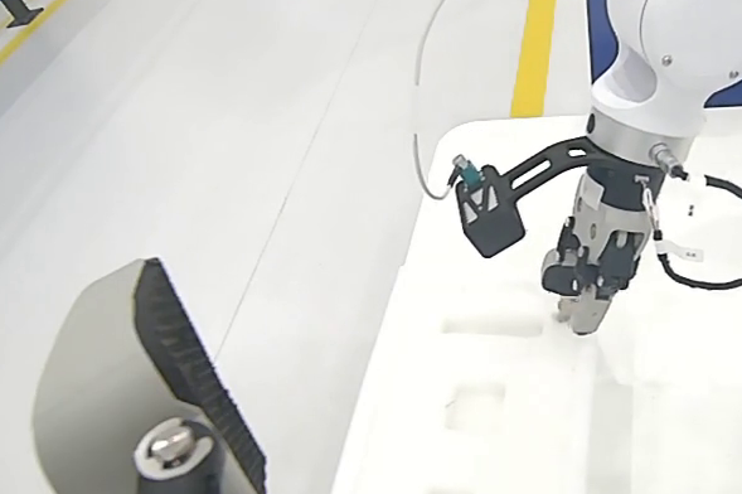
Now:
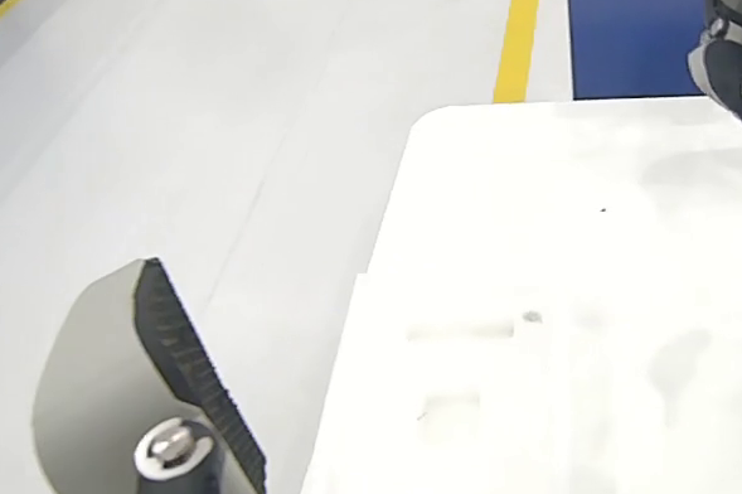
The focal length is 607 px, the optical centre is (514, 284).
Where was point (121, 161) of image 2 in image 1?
[149, 176]
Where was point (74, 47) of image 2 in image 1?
[101, 64]
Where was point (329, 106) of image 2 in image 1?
[350, 118]
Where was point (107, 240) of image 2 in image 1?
[138, 252]
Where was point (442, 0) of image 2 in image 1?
[459, 11]
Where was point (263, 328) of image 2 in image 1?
[291, 337]
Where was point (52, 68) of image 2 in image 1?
[80, 85]
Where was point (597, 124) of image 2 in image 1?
hidden
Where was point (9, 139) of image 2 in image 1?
[40, 155]
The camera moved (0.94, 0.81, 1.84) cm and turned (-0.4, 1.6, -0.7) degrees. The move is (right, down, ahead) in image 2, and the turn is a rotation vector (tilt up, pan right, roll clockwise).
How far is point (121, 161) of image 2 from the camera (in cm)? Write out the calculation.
Match in image 1: (149, 176)
Lens distortion: too large to triangulate
Depth ≈ 179.8 cm
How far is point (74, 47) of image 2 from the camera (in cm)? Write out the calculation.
Match in image 1: (101, 64)
Lens distortion: too large to triangulate
Depth ≈ 229.3 cm
